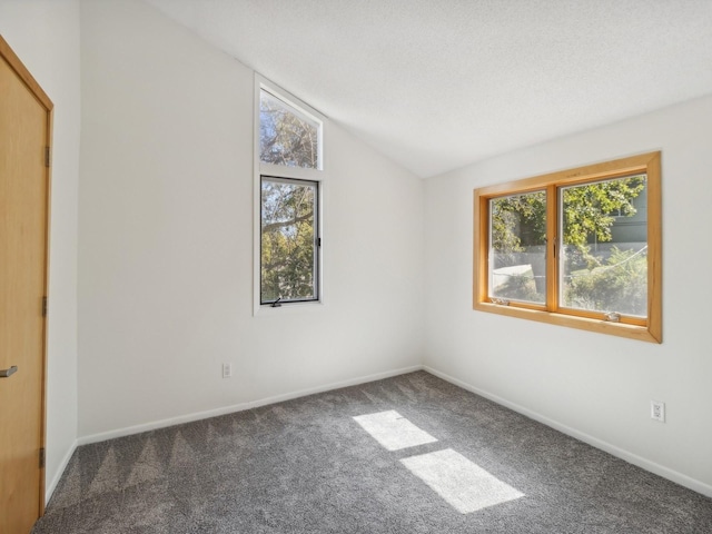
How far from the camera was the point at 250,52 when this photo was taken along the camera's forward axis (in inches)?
119

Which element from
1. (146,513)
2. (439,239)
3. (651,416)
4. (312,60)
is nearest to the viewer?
(146,513)

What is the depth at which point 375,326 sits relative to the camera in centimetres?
396

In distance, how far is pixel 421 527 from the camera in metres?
1.81

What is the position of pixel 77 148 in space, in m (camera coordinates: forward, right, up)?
(2.57, -1.91, 0.81)

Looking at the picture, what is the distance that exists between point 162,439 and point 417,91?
314 centimetres

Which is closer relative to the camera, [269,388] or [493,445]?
[493,445]

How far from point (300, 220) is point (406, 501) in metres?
2.44

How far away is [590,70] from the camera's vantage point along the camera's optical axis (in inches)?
83.5

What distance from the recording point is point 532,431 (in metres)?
2.80

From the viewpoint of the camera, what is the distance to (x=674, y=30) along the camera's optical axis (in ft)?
5.76

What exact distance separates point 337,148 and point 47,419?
299 centimetres

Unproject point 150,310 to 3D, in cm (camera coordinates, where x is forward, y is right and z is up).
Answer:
(284, -156, -33)

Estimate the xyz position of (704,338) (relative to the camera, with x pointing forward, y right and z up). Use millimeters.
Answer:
(2084, 1940, -399)

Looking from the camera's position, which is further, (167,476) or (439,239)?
(439,239)

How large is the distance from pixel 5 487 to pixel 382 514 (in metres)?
1.62

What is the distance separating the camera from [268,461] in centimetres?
240

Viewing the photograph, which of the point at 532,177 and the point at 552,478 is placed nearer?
the point at 552,478

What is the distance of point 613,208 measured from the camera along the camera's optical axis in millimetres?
2613

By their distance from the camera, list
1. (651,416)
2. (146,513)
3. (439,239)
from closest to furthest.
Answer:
(146,513) → (651,416) → (439,239)

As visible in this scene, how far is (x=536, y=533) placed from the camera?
1.77 metres

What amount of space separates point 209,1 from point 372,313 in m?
2.93

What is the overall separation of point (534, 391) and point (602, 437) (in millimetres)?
551
